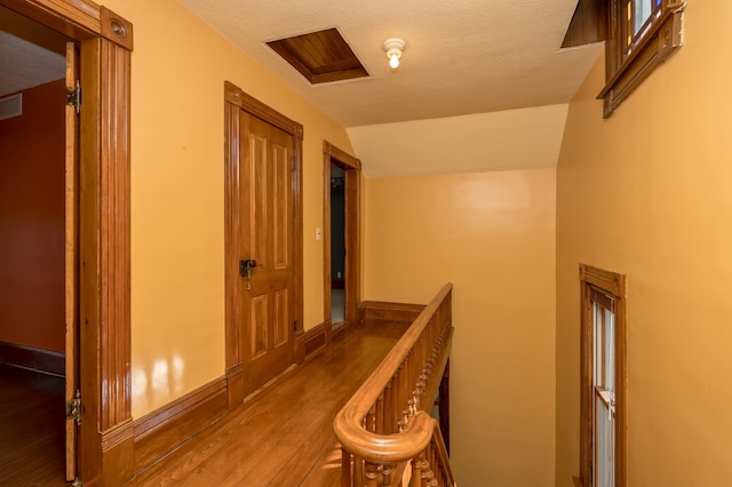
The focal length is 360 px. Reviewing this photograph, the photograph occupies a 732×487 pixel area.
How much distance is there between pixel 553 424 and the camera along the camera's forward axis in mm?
4266

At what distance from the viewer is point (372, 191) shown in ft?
16.5

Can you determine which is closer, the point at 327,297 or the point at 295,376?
the point at 295,376

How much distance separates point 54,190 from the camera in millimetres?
2924

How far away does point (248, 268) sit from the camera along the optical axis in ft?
8.41

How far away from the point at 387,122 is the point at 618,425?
3443mm

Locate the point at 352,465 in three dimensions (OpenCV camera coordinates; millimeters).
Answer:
(-47, 800, 1289)

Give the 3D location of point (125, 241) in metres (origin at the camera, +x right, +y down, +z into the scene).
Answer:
(-1.13, -0.01, 1.68)

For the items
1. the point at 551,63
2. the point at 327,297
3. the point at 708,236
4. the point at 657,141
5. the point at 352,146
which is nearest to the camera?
the point at 708,236

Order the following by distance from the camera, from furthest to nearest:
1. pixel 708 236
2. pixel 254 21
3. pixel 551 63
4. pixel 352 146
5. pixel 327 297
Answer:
pixel 352 146, pixel 327 297, pixel 551 63, pixel 254 21, pixel 708 236

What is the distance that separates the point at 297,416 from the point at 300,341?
0.94m

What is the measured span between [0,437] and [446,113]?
169 inches

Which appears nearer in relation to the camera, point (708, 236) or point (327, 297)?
point (708, 236)

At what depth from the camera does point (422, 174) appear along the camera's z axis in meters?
4.77

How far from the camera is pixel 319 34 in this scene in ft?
8.05

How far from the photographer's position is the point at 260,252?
2.72m

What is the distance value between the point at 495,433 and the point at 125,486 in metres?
4.16

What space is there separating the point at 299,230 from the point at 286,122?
3.03 ft

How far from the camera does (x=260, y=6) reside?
204 cm

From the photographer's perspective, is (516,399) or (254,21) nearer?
(254,21)

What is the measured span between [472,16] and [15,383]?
4252 millimetres

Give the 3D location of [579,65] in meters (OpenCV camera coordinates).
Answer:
(1.65, -1.37, 2.77)

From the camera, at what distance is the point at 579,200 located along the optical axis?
3.22 metres
